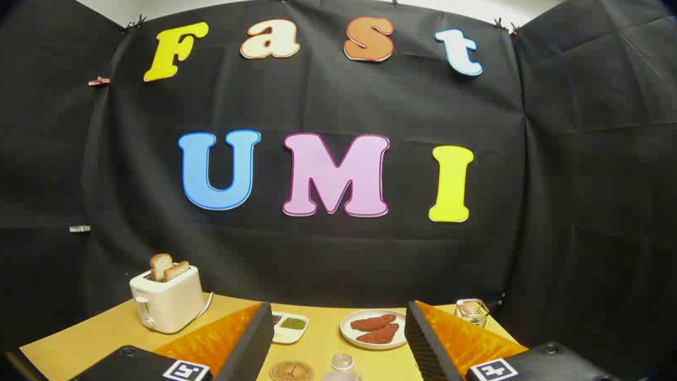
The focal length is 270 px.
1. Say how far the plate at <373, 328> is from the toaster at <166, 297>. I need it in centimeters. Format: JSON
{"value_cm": 51.5}
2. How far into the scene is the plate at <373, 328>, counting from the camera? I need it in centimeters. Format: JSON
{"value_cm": 59.6}
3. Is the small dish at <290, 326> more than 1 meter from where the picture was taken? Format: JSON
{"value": false}
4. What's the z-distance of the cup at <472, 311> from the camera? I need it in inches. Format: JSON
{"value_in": 22.9}
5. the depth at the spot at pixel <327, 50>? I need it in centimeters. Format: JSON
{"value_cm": 88.3}
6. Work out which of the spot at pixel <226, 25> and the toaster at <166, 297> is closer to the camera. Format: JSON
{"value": "toaster at <166, 297>"}
